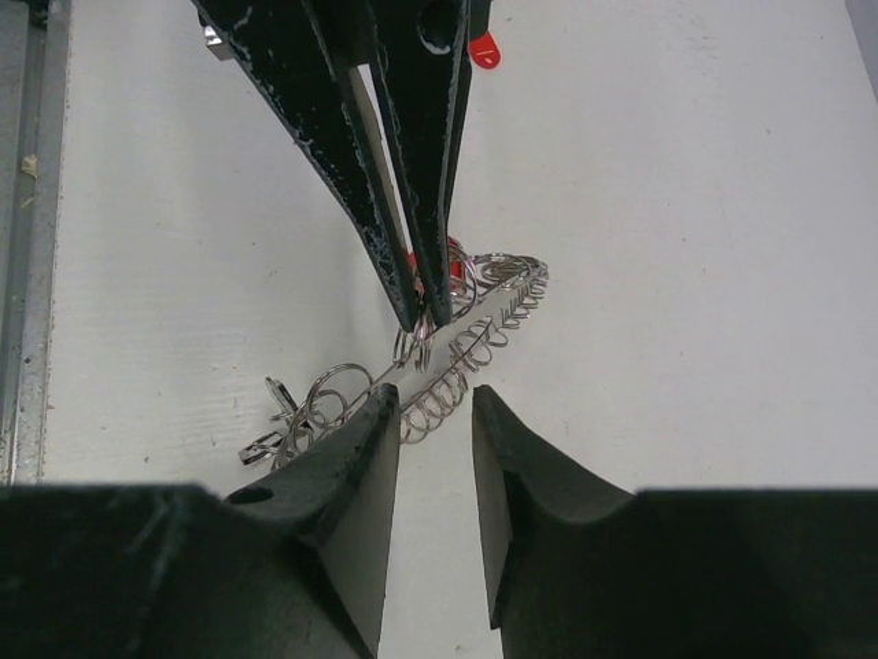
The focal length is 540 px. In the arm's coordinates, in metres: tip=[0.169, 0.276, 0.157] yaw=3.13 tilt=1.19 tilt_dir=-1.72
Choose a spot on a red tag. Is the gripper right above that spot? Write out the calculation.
Red tag: pixel (486, 55)
Going straight down, the gripper lands at: (346, 438)
Gap right in the image ~ 0.082 m
Gap up in the image ~ 0.267 m
Image right, in the arm's axes = (cos(yaw), sin(yaw)) = (cos(3.13), sin(3.13)) = (-1.000, 0.012)
Image up, in the arm's axes = (-sin(yaw), cos(yaw)) = (-0.012, -1.000)
Move = gap right * image right + gap up * image up = 0.082 * (-1.000, 0.012) + 0.267 * (-0.012, -1.000) = (-0.085, -0.266) m
New position = tip + move = (0.169, 0.276) + (-0.085, -0.266) = (0.084, 0.010) m
Distance to move = sqrt((-0.085)**2 + (-0.266)**2) = 0.279 m
Lined up (within 0.02 m)? 0.279 >= 0.02, so no
